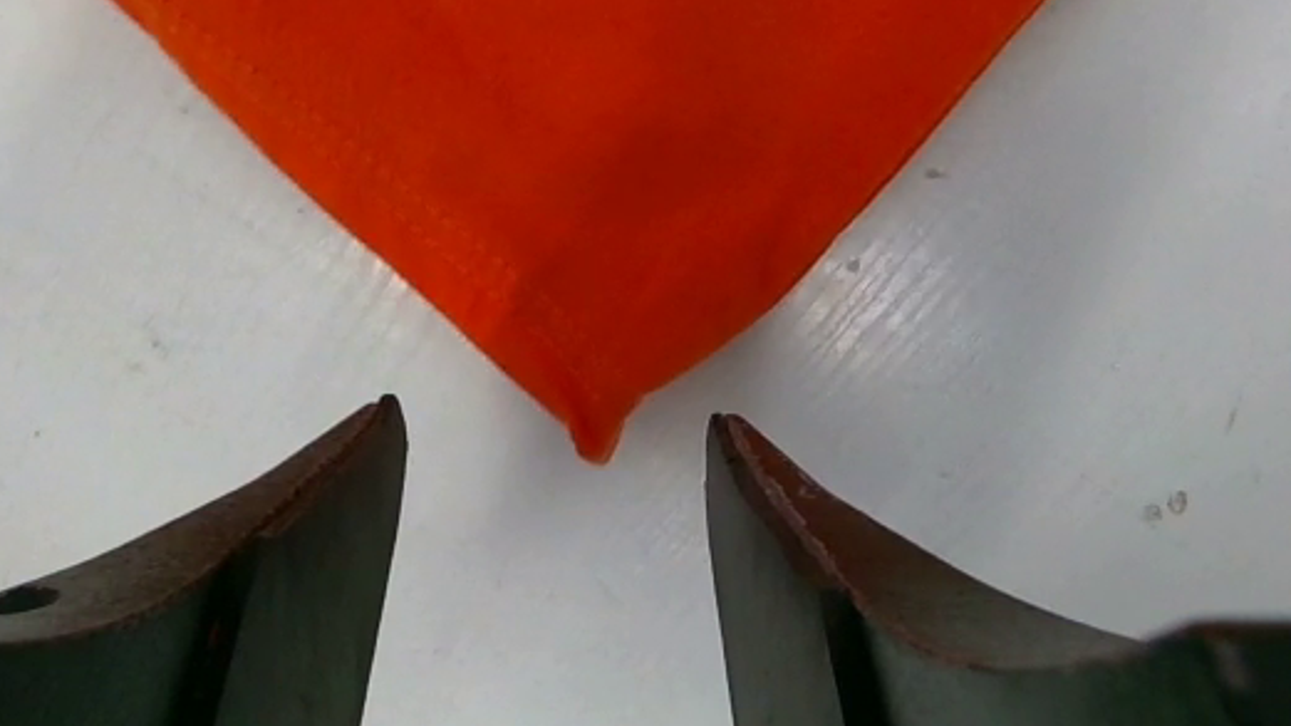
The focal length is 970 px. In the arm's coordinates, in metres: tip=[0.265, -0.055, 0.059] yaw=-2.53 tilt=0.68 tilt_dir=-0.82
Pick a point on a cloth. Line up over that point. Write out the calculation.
Cloth: pixel (590, 8)
Going straight down, the gripper lands at: (590, 360)
Gap right in the image ≈ 0.000 m
Gap up in the image ≈ 0.067 m
Image right, in the arm's axes = (cos(yaw), sin(yaw)) = (cos(-2.53), sin(-2.53)) = (-0.819, -0.574)
Image up, in the arm's axes = (-sin(yaw), cos(yaw)) = (0.574, -0.819)
Move = gap right × image right + gap up × image up = 0.000 × (-0.819, -0.574) + 0.067 × (0.574, -0.819) = (0.038, -0.055) m
New position = tip + move = (0.265, -0.055) + (0.038, -0.055) = (0.303, -0.110) m
Distance to move = √(0.038² + (-0.055)²) = 0.067 m
Lined up to begin with (within 0.02 m)? 0.067 ≥ 0.02, so no
